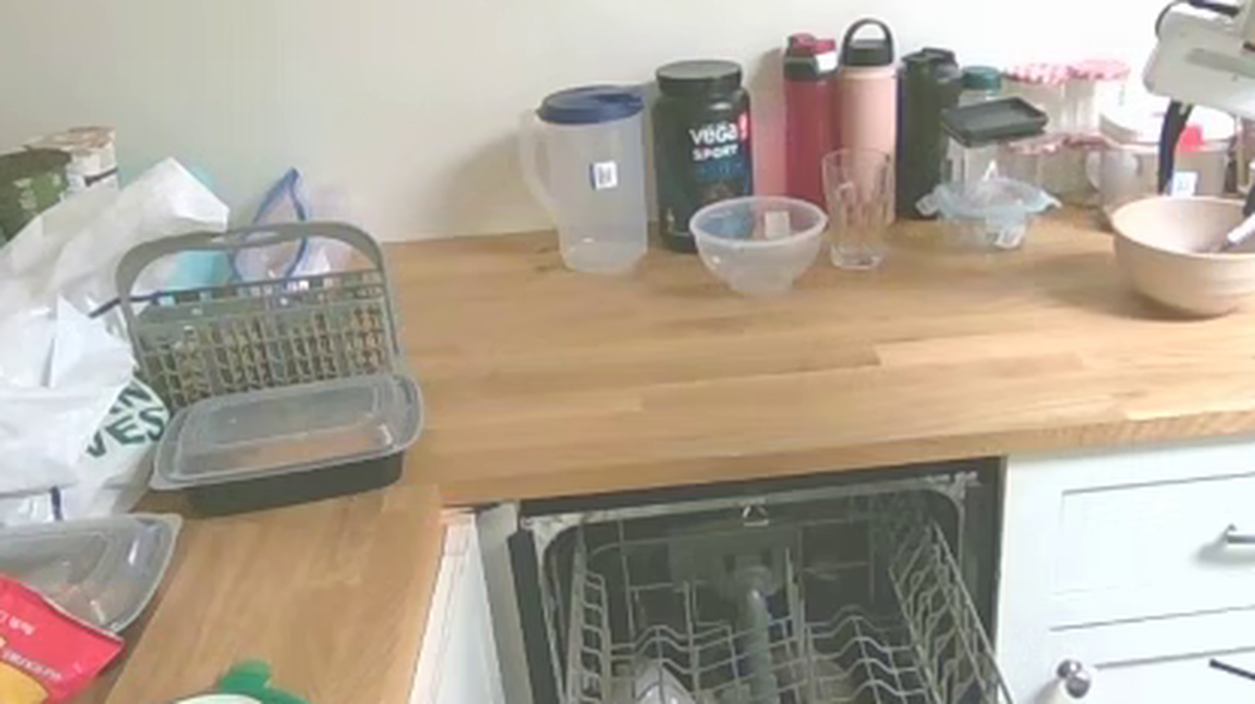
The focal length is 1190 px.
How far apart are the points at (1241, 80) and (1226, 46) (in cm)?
3.6
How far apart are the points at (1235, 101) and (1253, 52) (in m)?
0.05
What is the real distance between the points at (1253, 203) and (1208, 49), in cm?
16.7
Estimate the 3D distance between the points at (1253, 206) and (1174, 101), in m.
0.14
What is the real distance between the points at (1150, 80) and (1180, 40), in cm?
4.5
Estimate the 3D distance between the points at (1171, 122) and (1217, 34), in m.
0.09
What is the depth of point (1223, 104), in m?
1.15
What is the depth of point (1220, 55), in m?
1.13
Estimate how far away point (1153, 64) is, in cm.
114.8
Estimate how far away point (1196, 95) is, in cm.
114.9
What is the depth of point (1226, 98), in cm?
114.3
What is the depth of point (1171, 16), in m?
1.14
